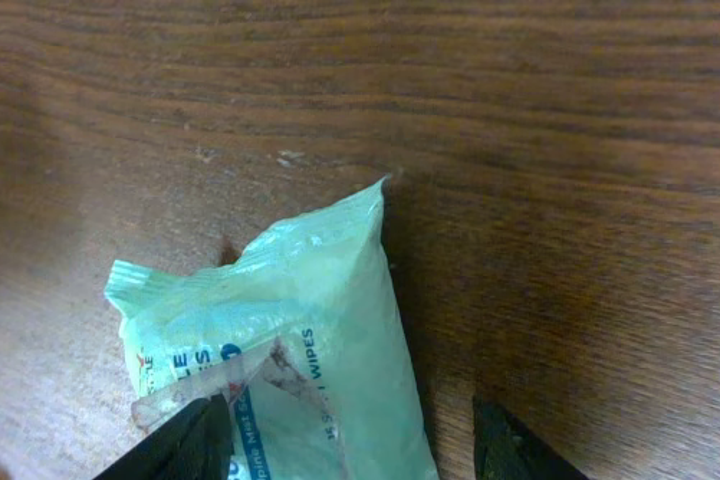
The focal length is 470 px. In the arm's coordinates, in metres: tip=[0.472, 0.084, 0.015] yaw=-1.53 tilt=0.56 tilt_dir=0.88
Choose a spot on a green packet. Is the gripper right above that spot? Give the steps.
Green packet: at (334, 460)
Spot straight below the gripper: (339, 428)
Offset right in the picture ≈ 0.002 m
Offset up in the picture ≈ -0.003 m
Picture right, in the arm's axes = (cos(yaw), sin(yaw)) = (cos(-1.53), sin(-1.53)) = (0.041, -0.999)
Picture up, in the arm's axes = (-sin(yaw), cos(yaw)) = (0.999, 0.041)
Move = offset right · picture right + offset up · picture up = 0.002 · (0.041, -0.999) + (-0.003) · (0.999, 0.041) = (-0.003, -0.002) m
New position = tip + move = (0.472, 0.084) + (-0.003, -0.002) = (0.469, 0.082) m
Length of the move = √((-0.003)² + (-0.002)²) = 0.004 m
Lined up (within 0.02 m)? 0.004 < 0.02, so yes
